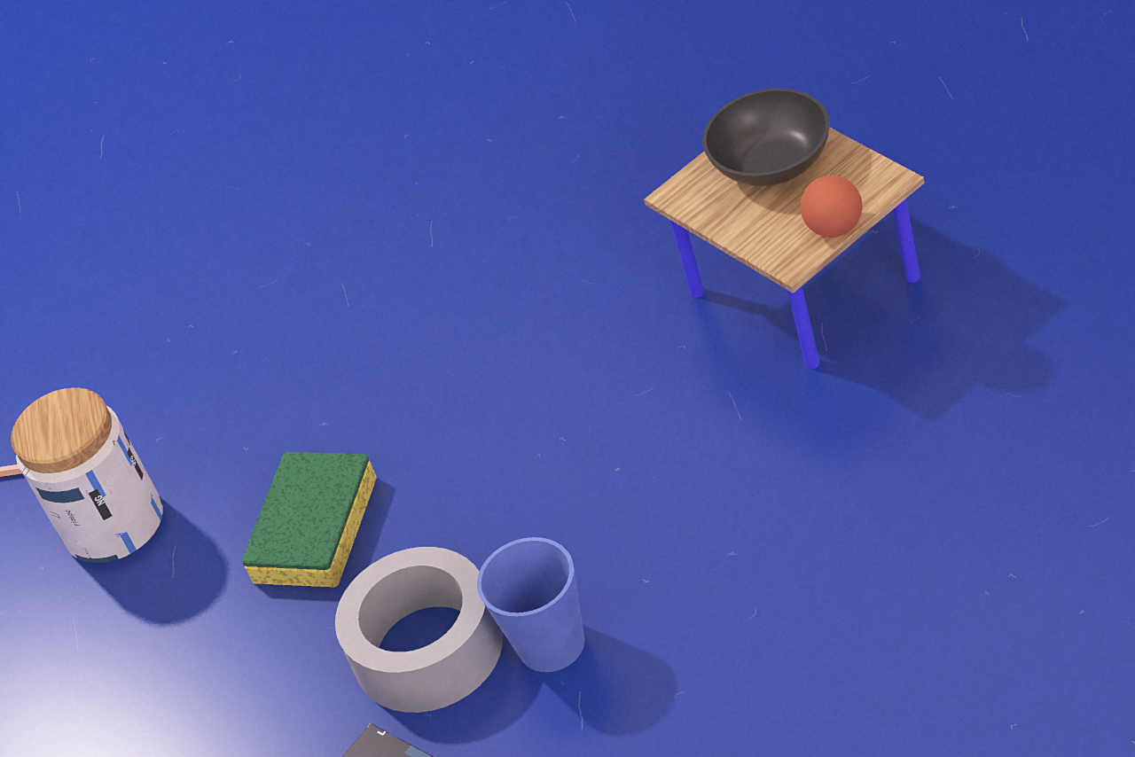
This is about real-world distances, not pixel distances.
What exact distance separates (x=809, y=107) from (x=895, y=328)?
0.179 m

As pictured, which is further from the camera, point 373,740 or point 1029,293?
point 1029,293

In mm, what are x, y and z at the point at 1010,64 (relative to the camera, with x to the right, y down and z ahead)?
(366, -259, 2098)

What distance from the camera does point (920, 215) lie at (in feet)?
6.566

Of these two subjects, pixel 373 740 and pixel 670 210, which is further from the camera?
pixel 670 210

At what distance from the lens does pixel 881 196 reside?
1.874m

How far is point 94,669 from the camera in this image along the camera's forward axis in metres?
1.878

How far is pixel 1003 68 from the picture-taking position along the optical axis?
6.876 ft

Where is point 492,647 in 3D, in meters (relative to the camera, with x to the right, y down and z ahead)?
(-0.053, 0.189, 1.786)

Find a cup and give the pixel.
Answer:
(535, 601)

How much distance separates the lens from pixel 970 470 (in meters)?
1.815

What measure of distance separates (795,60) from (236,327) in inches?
20.66

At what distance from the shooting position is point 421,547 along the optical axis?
1.821 meters

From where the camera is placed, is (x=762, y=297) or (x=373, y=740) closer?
(x=373, y=740)

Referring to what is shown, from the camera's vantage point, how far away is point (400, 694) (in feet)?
5.801

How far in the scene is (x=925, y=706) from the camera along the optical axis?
1.687m

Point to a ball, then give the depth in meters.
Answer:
[831, 206], 1.823 meters

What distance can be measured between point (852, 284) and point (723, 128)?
0.524 ft

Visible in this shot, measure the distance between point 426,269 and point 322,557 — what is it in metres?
0.323
